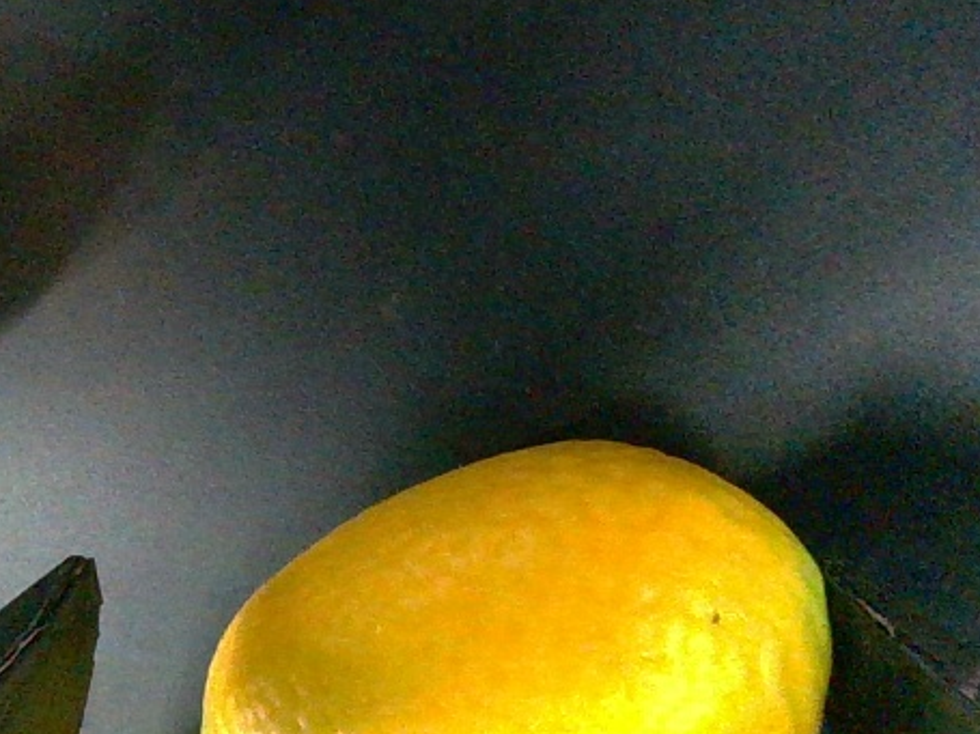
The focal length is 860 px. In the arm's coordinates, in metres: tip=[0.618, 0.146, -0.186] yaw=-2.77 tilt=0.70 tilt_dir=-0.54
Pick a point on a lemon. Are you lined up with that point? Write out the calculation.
Lemon: pixel (522, 668)
Going straight down, the gripper lands at: (439, 592)
Offset right in the image ≈ 0.013 m
Offset up in the image ≈ -0.004 m
Image right, in the arm's axes = (cos(yaw), sin(yaw)) = (cos(-2.77), sin(-2.77)) = (-0.932, -0.363)
Image up, in the arm's axes = (-sin(yaw), cos(yaw)) = (0.363, -0.932)
Move = offset right × image right + offset up × image up = 0.013 × (-0.932, -0.363) + (-0.004) × (0.363, -0.932) = (-0.014, -0.001) m
Target = tip + move = (0.618, 0.146) + (-0.014, -0.001) = (0.604, 0.145) m
Length of the move = √((-0.014)² + (-0.001)²) = 0.014 m
Lined up (within 0.02 m)? 0.014 < 0.02, so yes
